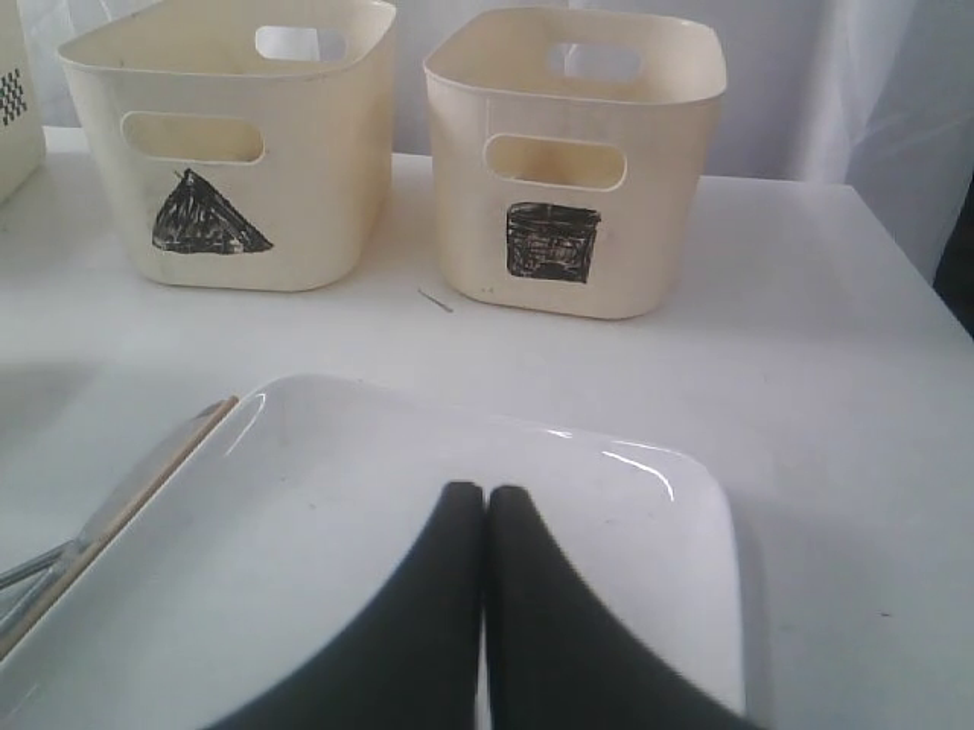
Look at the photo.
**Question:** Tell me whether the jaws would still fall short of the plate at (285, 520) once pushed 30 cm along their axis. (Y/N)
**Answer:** N

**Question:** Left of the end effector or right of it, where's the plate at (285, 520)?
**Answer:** left

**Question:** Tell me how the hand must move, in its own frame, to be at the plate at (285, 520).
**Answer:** left by 9.1 cm, down by 13.4 cm, forward by 20.2 cm

